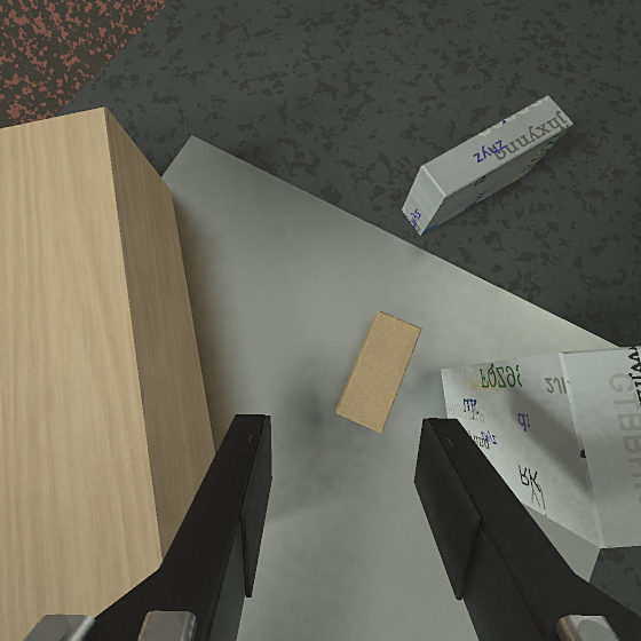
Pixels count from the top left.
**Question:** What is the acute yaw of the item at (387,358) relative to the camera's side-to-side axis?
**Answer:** 66°

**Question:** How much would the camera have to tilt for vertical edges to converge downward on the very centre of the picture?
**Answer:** 12°

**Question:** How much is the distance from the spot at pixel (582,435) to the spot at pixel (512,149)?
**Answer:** 15.7 centimetres

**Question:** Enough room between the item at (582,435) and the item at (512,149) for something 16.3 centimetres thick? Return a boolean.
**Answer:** False

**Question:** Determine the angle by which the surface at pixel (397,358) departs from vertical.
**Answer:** 90°

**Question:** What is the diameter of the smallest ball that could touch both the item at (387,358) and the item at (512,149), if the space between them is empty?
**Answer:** 6.5 centimetres

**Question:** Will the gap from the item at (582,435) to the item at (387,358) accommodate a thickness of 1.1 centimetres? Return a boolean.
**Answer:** True

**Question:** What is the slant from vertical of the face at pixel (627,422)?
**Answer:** 90°

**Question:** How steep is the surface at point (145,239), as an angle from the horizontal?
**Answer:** 90°

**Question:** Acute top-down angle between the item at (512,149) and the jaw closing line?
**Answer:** 32°

